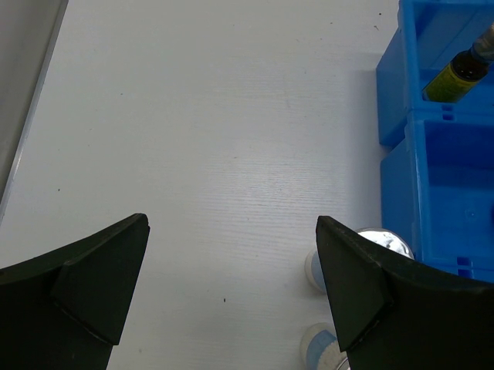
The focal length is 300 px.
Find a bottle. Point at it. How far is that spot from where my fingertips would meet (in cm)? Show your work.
Where the fingertips would meet: pixel (230, 222), depth ~ 14.9 cm
Bottle: pixel (467, 68), depth ~ 31.4 cm
Ahead = object depth - fingertip depth = 31.4 - 14.9 = 16.5 cm
Right of the fingertips ~ 24.3 cm
Down from the fingertips ~ -14.2 cm
Straight-line distance = sqrt(ahead**2 + right**2 + down**2) = sqrt(16.5**2 + 24.3**2 + (-14.2)**2) = 32.6 cm
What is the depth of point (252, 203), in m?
0.394
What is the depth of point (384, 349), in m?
0.079
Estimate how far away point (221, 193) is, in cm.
39.9
